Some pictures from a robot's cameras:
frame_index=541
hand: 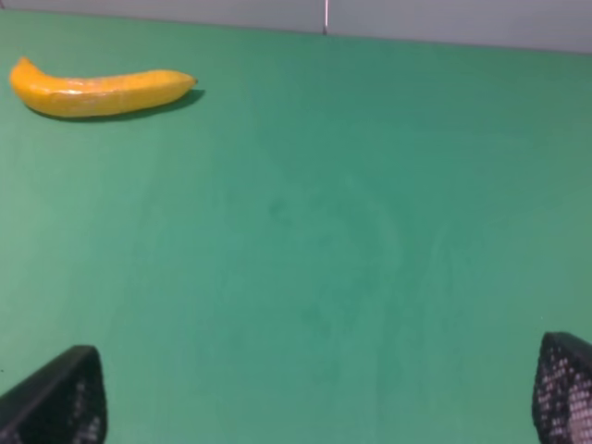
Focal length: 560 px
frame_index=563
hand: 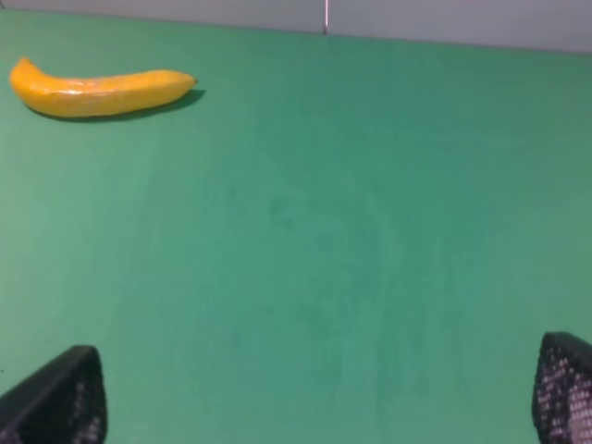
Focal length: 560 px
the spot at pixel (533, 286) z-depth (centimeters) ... 44.0
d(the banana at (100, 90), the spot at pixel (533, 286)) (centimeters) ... 42.2
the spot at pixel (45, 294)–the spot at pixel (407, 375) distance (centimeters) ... 27.4
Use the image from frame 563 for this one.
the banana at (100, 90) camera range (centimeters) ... 54.2
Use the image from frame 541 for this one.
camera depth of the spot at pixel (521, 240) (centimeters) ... 47.1
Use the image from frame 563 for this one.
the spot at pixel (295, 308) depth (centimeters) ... 42.2
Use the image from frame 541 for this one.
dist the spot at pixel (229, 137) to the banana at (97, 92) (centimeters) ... 13.0
